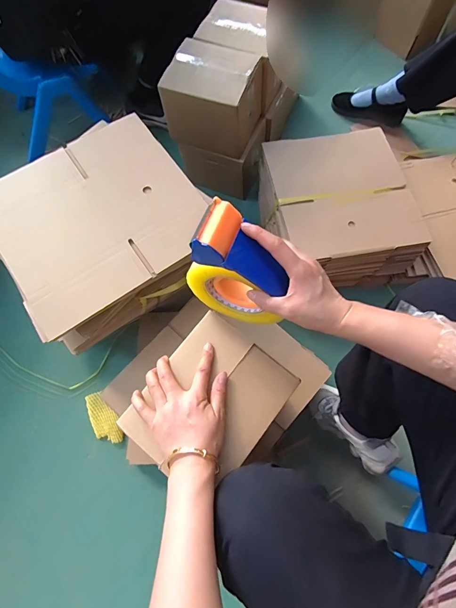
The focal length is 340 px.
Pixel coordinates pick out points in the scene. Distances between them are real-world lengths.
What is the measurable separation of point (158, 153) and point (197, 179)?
32.2 centimetres

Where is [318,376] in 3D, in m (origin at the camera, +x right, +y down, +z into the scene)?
(0.180, 0.145, 0.683)

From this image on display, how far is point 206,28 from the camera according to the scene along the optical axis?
0.798 m

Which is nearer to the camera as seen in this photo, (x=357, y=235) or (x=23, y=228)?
(x=23, y=228)

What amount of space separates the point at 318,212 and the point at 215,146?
317 millimetres

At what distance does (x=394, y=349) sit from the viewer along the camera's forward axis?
14.10 inches

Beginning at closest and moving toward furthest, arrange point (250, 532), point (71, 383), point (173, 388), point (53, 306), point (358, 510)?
point (250, 532)
point (173, 388)
point (53, 306)
point (358, 510)
point (71, 383)

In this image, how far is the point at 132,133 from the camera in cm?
64.8

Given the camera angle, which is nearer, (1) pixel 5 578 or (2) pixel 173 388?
(2) pixel 173 388

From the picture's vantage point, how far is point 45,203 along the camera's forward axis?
58.8 cm

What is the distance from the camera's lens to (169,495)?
360mm

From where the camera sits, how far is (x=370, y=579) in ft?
1.090

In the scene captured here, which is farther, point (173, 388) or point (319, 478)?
point (319, 478)

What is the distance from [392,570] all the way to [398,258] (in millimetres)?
610

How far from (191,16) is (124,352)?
0.945 m

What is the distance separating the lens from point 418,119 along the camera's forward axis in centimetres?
111.3

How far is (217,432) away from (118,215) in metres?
0.402

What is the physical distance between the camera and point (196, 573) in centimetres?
30.7

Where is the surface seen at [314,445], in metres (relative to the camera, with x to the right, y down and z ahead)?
(0.195, 0.320, 0.772)

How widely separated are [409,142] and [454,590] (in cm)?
118.9

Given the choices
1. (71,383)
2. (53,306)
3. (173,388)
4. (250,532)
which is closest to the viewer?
(250,532)

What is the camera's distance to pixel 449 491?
410mm

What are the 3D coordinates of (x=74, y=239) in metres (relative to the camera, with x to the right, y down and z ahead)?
(-0.260, -0.109, 0.577)
